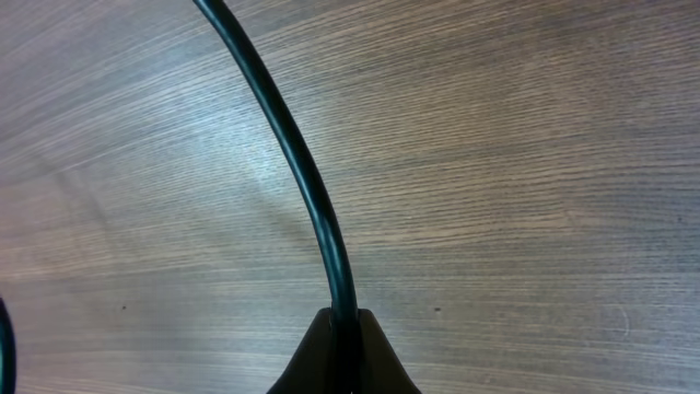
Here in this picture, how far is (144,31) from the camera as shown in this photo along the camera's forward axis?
261 mm

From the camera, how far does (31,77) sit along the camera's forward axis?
311mm

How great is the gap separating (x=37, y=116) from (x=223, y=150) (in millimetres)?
204

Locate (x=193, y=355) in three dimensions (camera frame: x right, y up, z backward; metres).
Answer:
(-0.137, -0.142, -0.315)

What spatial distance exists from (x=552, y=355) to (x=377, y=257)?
0.12 meters

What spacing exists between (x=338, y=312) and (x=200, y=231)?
0.23 m

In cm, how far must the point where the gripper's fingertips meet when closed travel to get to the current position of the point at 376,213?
13.9

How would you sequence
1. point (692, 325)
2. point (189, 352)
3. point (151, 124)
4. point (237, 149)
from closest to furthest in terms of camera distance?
point (692, 325), point (237, 149), point (151, 124), point (189, 352)

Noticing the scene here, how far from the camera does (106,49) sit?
27.7cm

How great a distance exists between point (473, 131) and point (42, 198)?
395mm

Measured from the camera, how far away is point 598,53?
0.17 metres

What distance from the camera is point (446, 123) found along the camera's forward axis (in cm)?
20.4

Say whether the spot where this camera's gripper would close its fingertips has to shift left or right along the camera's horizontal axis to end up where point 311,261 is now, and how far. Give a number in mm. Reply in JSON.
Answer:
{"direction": "left", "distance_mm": 25}

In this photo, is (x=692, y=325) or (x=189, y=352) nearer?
(x=692, y=325)

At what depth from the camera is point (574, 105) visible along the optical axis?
0.597ft

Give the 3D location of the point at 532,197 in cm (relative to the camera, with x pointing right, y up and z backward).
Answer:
(10.4, -0.1, -19.8)

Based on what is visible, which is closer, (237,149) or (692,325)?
(692,325)

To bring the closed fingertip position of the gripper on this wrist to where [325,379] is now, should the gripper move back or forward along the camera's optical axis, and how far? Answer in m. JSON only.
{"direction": "back", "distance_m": 0.034}

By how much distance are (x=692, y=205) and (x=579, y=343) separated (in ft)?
0.31

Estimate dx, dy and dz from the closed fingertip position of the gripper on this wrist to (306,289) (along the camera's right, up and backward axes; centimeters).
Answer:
(-2.9, -3.4, -16.6)

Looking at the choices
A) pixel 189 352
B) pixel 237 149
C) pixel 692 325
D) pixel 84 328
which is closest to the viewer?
pixel 692 325

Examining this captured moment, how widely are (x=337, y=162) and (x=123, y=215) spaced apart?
0.21 metres

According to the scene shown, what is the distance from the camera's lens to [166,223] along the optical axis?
29.3cm

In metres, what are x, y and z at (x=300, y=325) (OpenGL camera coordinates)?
(-0.035, -0.098, -0.269)

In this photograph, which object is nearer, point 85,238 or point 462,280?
point 462,280

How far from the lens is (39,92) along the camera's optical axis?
31.2 centimetres

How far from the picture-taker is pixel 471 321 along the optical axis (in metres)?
0.22
